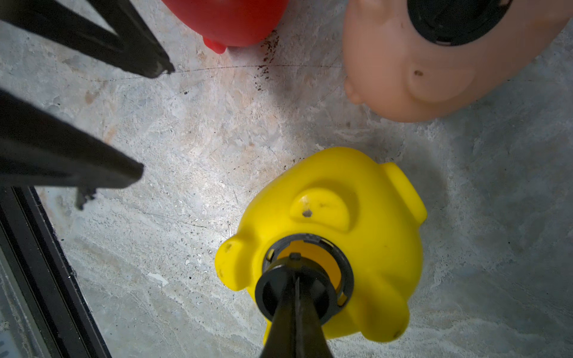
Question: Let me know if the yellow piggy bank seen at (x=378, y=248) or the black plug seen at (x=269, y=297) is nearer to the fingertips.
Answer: black plug

